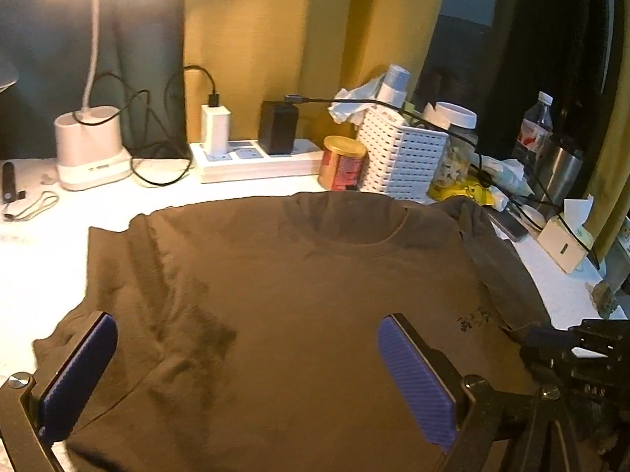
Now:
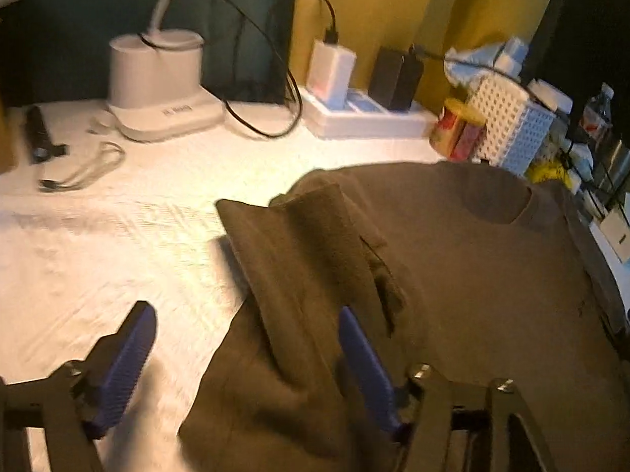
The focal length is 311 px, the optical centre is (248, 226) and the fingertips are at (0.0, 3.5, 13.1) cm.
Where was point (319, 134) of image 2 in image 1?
[200, 181]
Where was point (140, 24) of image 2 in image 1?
[76, 105]
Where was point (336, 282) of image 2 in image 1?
[145, 293]
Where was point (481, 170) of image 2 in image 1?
[343, 197]
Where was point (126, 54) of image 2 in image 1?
[63, 129]
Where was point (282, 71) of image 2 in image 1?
[182, 132]
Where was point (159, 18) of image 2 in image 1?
[87, 100]
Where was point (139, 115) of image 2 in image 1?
[72, 172]
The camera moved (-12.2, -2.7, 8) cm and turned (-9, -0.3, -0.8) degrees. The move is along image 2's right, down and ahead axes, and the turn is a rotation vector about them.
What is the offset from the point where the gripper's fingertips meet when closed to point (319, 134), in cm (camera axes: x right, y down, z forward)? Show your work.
In image 1: (200, 181)
Lens distortion: small
With the camera's turn undone = (200, 181) rotated by (9, 0.3, 0.8) degrees = (201, 129)
Shift in x = 201 - 319 = -118 px
Pixels from centre = 201 - 248 = -47 px
Depth = (focal length · move right - pixels from centre · move ahead) / shift = (311 · (-12.2) - (-47) · 8) / (-118) = (-3794.2 - (-376)) / (-118) = -3418.2 / (-118) = 29.0 cm
Right of the camera ≈ 7.0 cm
Down from the camera ≈ -9.1 cm
From the fingertips = (right, down, depth) - fingertips = (7.0, -9.1, 29.0) - (0.0, 3.5, 13.1) = (7.0, -12.6, 15.9) cm
If I closed now, would that point be between the fingertips? no
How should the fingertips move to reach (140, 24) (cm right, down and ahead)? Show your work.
In image 1: (76, 105)
Lens distortion: too large to triangulate
Estimated depth ≈ 23.3 cm
Right of the camera ≈ -10.1 cm
Down from the camera ≈ -19.0 cm
From the fingertips = (right, down, depth) - fingertips = (-10.1, -19.0, 23.3) - (0.0, 3.5, 13.1) = (-10.1, -22.5, 10.2) cm
If I closed now, would that point be between the fingertips? no
